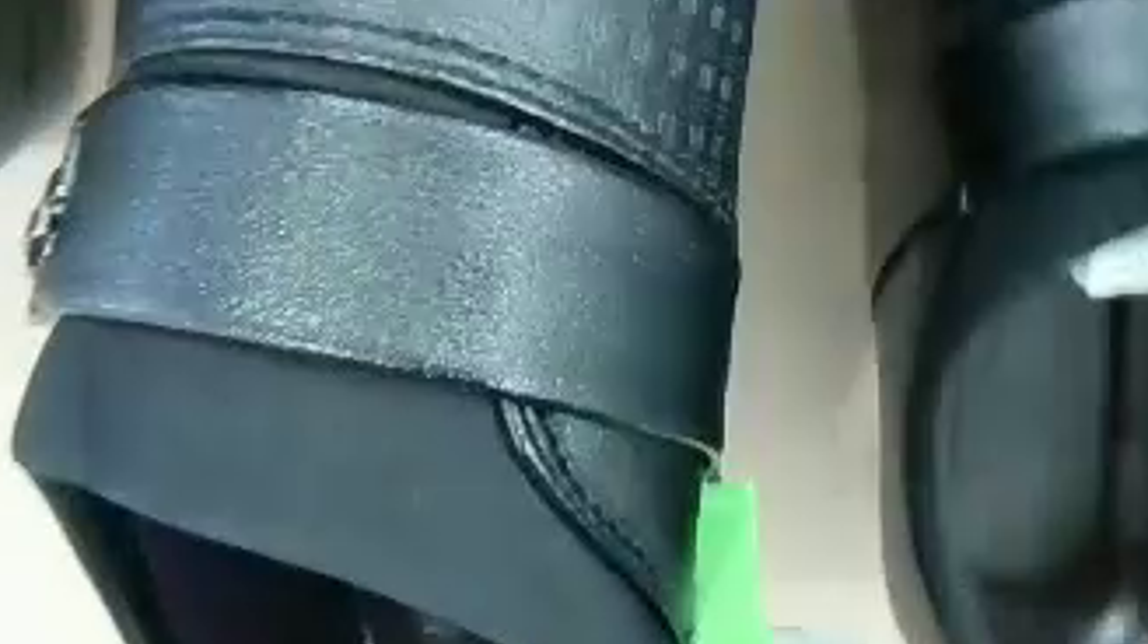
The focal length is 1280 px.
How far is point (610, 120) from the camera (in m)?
0.108
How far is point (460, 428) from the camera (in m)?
0.098
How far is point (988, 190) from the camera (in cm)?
16.9
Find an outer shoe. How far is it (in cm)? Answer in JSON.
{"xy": [393, 260], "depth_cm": 9.7}
